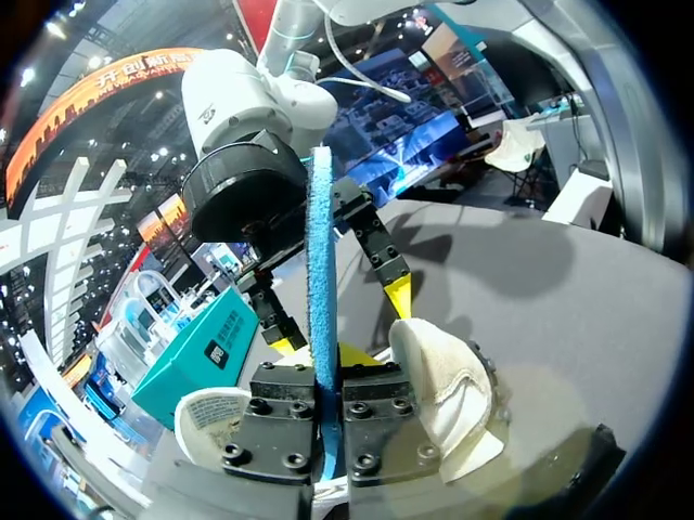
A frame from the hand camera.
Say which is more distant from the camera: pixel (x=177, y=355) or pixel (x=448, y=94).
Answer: pixel (x=448, y=94)
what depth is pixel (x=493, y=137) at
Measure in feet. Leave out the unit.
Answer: 8.4
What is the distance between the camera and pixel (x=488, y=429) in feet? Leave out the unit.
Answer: 0.3
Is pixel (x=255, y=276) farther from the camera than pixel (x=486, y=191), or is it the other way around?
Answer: pixel (x=486, y=191)
